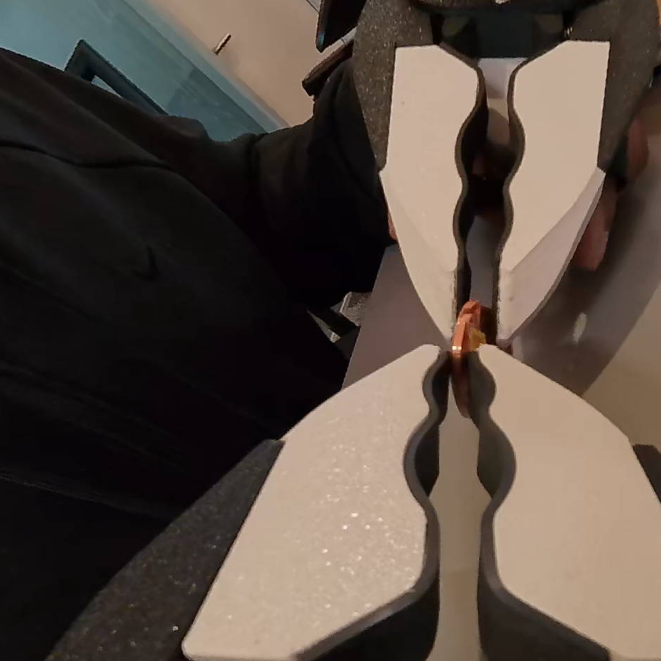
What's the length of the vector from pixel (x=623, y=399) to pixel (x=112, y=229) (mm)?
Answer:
They're about 249 millimetres apart.
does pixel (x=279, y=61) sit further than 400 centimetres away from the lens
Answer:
no
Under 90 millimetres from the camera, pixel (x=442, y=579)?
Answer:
no
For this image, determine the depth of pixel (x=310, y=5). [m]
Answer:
The camera is 3.097 metres from pixel (x=310, y=5).
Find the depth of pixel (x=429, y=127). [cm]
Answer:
The camera is 17.2 centimetres from pixel (x=429, y=127).
